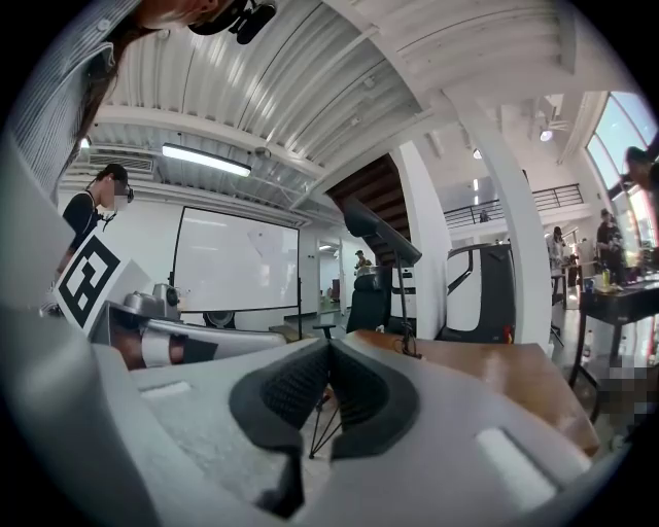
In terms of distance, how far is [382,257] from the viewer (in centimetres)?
353.5

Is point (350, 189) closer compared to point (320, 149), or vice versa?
point (320, 149)

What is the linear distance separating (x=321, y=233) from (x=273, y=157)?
2.641 meters

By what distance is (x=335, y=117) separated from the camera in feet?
4.518

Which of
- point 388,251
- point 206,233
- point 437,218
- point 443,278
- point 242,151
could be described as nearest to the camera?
point 206,233

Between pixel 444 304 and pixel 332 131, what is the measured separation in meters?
2.787

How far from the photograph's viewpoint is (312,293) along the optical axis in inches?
153.03

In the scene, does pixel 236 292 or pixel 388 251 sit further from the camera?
pixel 388 251

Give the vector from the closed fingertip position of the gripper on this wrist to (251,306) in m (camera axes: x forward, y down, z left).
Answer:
(1.211, 0.350, 0.725)

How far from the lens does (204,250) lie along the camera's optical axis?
1.103m

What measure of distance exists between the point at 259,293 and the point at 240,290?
0.186 m

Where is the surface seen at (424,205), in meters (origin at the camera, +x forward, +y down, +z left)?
(1.734, -0.727, -1.187)

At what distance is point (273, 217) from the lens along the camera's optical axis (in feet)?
10.383

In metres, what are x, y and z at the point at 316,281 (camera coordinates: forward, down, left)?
(4.003, 0.493, 0.376)

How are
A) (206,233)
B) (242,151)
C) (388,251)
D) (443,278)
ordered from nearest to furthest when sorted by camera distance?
(206,233) → (242,151) → (443,278) → (388,251)

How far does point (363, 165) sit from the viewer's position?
6.139 feet

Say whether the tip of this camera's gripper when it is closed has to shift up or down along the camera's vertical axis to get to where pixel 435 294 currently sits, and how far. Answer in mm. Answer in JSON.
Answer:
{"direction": "down", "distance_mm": 312}

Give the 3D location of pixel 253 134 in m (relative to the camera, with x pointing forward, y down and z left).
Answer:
(1.500, -1.609, 0.967)

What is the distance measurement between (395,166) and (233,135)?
219.9cm

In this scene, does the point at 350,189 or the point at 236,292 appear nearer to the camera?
the point at 236,292

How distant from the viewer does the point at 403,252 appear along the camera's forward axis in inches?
15.98

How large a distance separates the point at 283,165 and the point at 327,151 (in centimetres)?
72.6

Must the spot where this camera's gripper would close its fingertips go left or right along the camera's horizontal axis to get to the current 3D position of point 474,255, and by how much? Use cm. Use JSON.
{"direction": "right", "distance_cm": 131.4}

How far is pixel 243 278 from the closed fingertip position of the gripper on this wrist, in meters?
1.435

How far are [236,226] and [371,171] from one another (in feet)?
6.280

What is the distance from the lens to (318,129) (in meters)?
1.549

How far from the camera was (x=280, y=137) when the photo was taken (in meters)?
1.632
